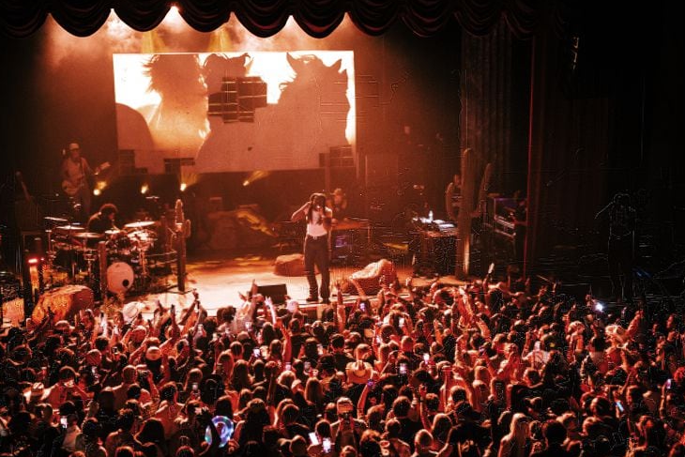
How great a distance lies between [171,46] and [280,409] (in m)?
12.8

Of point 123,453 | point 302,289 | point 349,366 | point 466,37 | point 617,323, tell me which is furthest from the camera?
point 466,37

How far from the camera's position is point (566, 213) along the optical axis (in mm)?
14723

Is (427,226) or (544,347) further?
(427,226)

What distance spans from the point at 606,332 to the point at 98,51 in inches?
514

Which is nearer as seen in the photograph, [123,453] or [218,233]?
[123,453]

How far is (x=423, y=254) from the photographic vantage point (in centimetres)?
1440

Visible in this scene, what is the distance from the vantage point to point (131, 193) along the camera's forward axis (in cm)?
1749

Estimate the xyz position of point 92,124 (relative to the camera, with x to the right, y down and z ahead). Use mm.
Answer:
(-5655, -2356, 17191)

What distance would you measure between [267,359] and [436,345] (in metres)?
1.80

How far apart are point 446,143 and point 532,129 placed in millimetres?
5808

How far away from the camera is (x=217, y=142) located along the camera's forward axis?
17.8 m

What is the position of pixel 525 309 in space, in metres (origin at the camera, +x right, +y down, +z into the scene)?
(2.24, 0.99, 9.21)

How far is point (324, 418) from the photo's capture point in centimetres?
610

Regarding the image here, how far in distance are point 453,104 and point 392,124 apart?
156 centimetres

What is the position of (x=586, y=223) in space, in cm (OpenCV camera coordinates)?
(463, -9, 1433)

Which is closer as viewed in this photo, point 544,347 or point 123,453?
point 123,453

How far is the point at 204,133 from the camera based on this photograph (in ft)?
58.0

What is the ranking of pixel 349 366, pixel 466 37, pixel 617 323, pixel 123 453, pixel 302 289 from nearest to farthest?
pixel 123 453 < pixel 349 366 < pixel 617 323 < pixel 302 289 < pixel 466 37

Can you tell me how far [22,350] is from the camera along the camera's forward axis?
7.90 meters

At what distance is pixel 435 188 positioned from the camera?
18.7m

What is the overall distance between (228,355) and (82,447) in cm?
183

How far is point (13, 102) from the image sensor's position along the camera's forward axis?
16.8m
